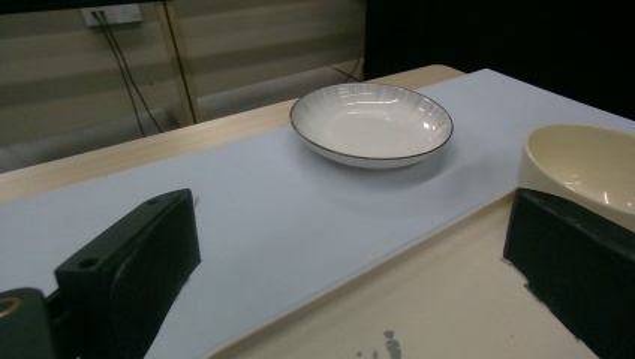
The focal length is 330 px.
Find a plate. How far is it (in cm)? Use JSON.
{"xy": [372, 123], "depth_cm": 40.1}
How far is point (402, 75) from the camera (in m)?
0.600
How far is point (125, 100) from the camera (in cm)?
124.7
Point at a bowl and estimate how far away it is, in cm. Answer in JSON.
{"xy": [584, 160], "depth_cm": 28.7}
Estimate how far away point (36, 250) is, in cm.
24.9
